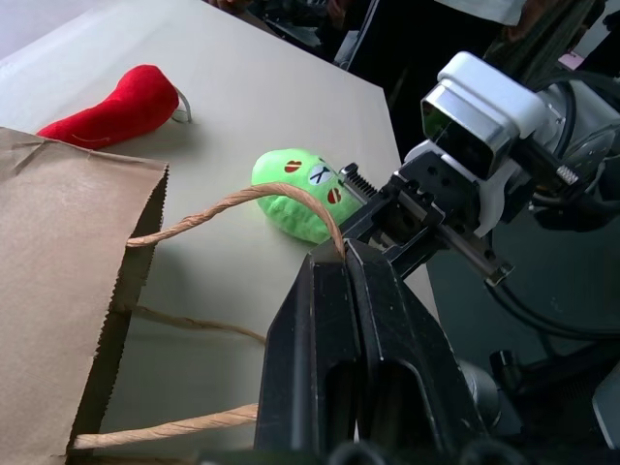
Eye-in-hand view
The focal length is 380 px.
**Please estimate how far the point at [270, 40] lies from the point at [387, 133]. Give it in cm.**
roughly 22.3 cm

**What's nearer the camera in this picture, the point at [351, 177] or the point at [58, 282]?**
The point at [58, 282] is nearer the lens.

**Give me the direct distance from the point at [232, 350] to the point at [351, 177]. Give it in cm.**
About 12.5 cm.

